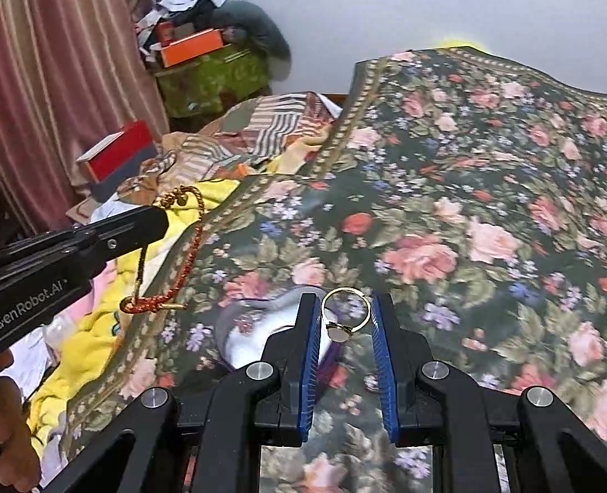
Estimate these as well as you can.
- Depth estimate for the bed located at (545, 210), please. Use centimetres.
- approx. 35.3 cm
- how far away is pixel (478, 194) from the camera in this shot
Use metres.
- approx. 0.383 m
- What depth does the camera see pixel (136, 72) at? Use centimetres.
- approx. 145.7 cm
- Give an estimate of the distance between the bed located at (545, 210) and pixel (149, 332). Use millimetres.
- approx. 495 mm
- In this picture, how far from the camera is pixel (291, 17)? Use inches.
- approx. 56.1 in
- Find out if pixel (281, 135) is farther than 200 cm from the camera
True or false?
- false
